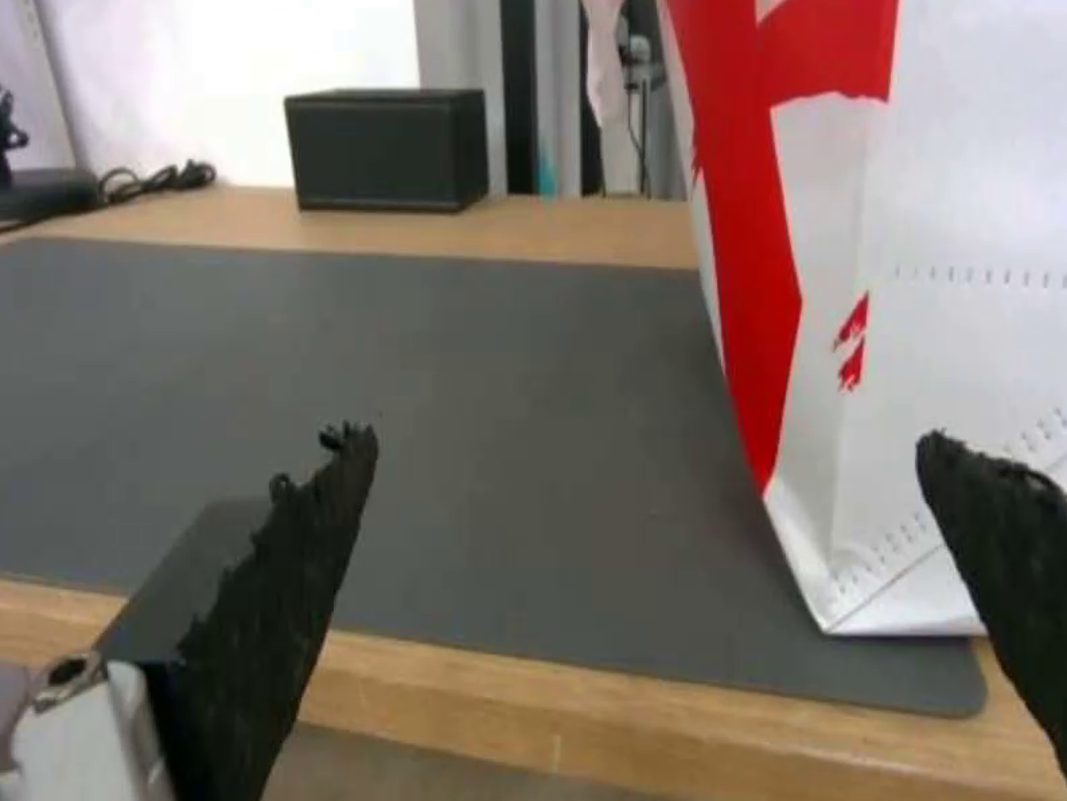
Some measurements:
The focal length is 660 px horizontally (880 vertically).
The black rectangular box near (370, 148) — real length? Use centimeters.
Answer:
22.4 centimeters
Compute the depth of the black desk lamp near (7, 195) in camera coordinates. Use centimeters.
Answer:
73.7 centimeters
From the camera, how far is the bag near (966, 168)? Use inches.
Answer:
7.4 inches
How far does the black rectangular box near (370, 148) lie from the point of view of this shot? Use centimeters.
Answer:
74.0 centimeters
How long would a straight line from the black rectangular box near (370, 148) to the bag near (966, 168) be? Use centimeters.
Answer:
68.9 centimeters
